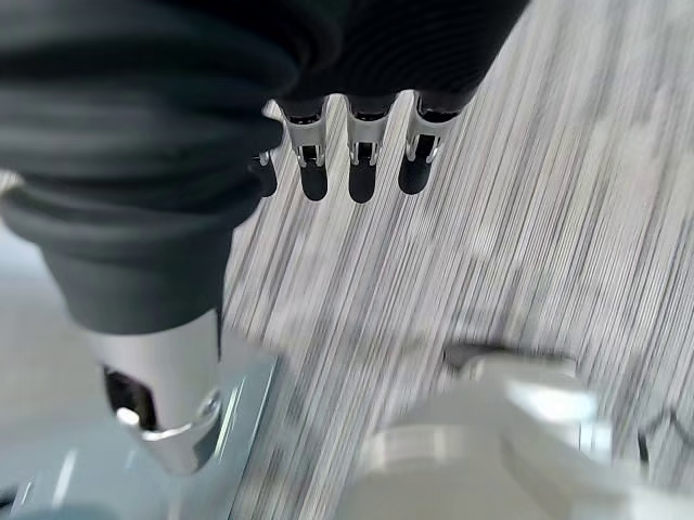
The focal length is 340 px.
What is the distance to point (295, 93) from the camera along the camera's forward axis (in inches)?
3.78

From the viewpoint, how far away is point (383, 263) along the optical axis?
0.606 m

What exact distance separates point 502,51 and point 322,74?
662 millimetres

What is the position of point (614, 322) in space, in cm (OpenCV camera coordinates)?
(41.5, 7.0, 49.8)

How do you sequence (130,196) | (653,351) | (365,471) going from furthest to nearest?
(653,351)
(365,471)
(130,196)

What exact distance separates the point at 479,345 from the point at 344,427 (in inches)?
10.53

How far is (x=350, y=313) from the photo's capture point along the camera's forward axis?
614 mm

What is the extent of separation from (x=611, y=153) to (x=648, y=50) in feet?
0.554

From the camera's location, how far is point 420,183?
0.603 feet

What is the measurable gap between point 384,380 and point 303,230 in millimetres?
313

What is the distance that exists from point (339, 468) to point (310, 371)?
0.558 feet

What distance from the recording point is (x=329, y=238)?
2.107ft

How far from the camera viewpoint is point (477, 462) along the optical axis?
0.608 feet

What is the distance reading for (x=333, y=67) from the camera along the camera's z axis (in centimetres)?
7.9

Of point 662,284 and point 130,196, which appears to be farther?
point 662,284

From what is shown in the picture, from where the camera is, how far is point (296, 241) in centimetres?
66.1

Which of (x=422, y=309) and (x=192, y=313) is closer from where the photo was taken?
(x=192, y=313)

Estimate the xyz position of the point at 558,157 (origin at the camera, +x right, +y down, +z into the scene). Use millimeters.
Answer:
(359, -182, 538)

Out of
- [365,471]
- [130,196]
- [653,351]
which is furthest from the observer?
[653,351]

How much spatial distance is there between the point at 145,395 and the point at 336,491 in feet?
2.037

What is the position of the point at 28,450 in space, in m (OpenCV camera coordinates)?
(-0.225, 0.132, 0.255)

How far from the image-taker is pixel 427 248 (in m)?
0.585

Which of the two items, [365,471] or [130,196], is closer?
[130,196]
